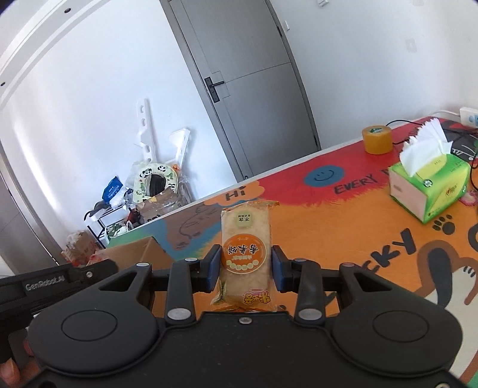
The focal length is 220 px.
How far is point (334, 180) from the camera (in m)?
0.435
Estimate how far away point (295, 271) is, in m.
0.098
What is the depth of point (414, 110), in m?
0.649
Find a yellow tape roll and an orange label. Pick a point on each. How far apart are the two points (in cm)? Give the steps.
Yellow tape roll: at (377, 136), depth ≈ 43.7 cm
Orange label: at (244, 251), depth ≈ 12.7 cm
Offset across the image ≈ 34.8 cm
Depth offset = 43.7 - 12.7 = 31.0 cm
Distance = √(offset across the image² + depth offset²) = √(34.8² + 31.0²) = 46.6 cm
